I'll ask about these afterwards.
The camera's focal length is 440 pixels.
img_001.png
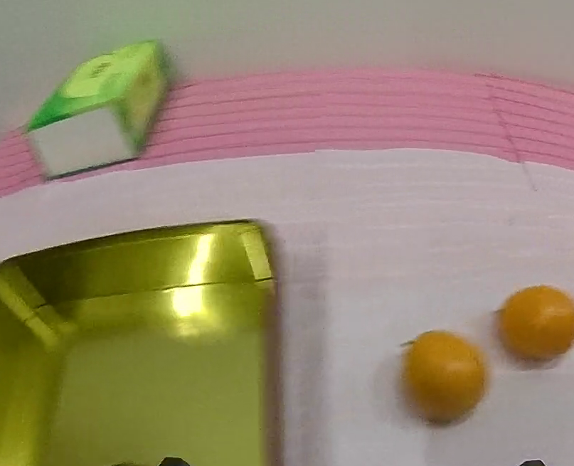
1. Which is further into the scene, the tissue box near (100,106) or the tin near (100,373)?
tissue box
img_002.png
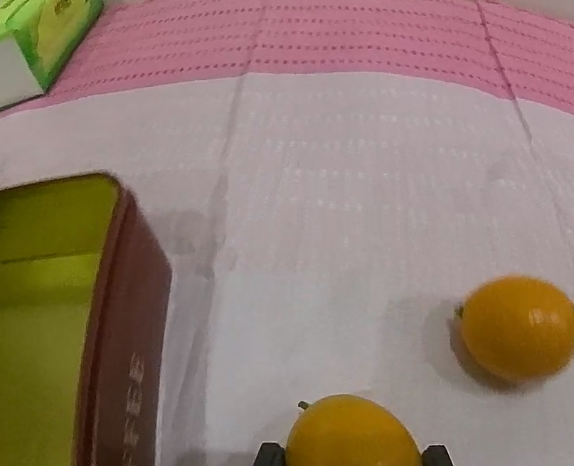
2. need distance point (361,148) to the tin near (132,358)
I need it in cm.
13.5
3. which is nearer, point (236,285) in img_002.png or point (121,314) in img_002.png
point (121,314) in img_002.png
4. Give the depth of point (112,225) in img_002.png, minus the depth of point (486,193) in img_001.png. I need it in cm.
-15.0
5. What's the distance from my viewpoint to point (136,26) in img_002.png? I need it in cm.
30.9
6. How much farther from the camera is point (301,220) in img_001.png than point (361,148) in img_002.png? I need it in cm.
7.2
